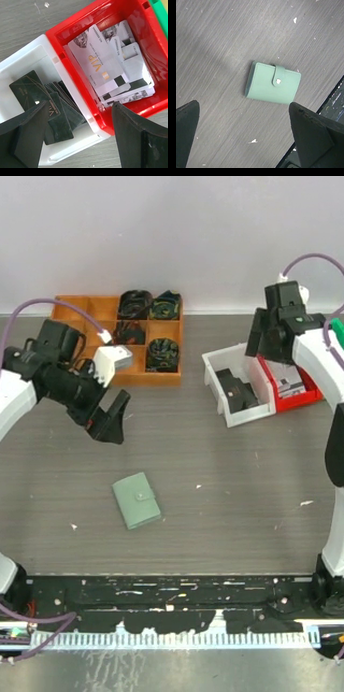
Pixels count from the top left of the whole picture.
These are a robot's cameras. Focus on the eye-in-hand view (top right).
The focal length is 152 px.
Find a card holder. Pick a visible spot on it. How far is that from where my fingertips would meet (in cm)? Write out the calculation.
Where the fingertips would meet: pixel (243, 103), depth ≈ 14.9 cm
Card holder: pixel (272, 83), depth ≈ 29.9 cm
Forward = object depth - fingertip depth = 29.9 - 14.9 = 15.0 cm
Right of the fingertips ≈ 5.5 cm
Down from the fingertips ≈ -2.1 cm
Total distance = √(forward² + right² + down²) = √(15.0² + 5.5² + (-2.1)²) = 16.1 cm
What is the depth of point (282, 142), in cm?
37.5
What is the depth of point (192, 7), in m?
0.26
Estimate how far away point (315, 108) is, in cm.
37.6
